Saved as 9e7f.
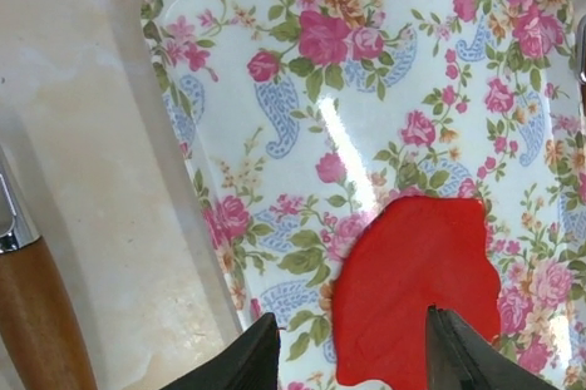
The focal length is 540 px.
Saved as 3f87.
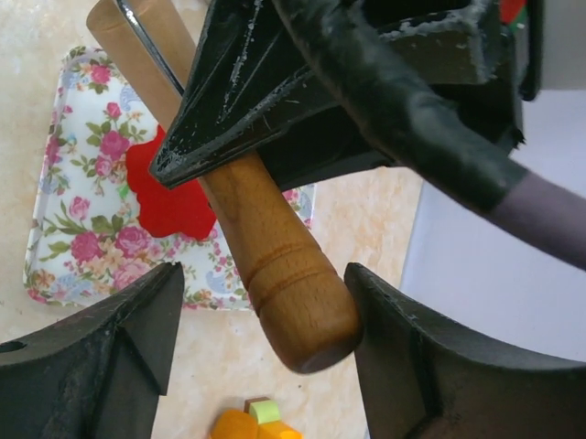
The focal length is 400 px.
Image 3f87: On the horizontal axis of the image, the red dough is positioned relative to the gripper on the left.
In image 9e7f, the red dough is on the right.
